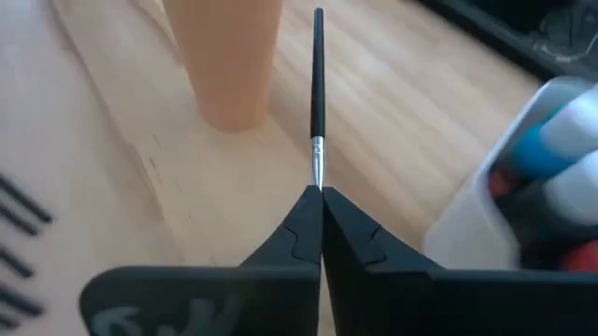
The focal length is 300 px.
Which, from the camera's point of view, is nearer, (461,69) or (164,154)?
(164,154)

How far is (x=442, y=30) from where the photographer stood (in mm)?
364

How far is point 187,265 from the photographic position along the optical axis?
184 mm

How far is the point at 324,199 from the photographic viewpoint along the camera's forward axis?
0.307 ft

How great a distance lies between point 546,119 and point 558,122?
0.024m

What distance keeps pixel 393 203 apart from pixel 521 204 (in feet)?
0.277

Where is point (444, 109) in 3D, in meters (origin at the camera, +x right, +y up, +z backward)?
(0.140, 0.056, -0.285)

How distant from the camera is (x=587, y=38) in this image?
1.954 m

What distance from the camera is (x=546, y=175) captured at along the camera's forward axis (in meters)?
0.150

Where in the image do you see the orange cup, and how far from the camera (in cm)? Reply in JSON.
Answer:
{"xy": [231, 58], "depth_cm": 19.4}

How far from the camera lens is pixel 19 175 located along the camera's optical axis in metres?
0.206

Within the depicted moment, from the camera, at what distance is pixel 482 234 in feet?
0.449

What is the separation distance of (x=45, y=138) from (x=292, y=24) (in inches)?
10.14

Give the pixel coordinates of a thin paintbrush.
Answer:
(318, 104)

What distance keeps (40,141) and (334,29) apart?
0.295m

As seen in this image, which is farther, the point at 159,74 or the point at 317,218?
the point at 159,74

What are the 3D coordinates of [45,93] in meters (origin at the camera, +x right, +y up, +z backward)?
(-0.208, 0.062, -0.249)

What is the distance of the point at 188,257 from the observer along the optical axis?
0.187 meters

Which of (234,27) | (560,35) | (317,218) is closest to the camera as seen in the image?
(317,218)
